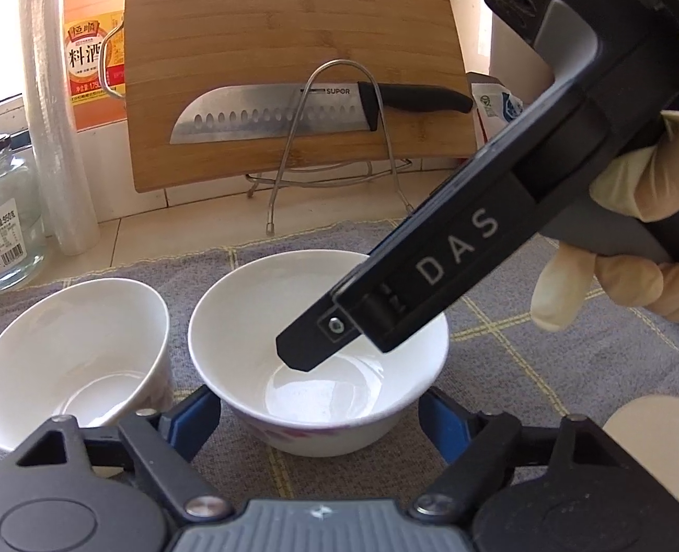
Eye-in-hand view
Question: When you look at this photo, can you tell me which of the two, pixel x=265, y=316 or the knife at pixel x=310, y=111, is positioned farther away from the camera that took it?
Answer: the knife at pixel x=310, y=111

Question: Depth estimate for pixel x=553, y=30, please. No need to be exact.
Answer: approx. 0.10m

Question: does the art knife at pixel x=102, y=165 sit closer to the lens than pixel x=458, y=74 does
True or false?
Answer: not in frame

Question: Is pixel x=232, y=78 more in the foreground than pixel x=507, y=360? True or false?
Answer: false

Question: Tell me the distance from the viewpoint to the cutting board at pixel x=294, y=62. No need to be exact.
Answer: approx. 0.32m

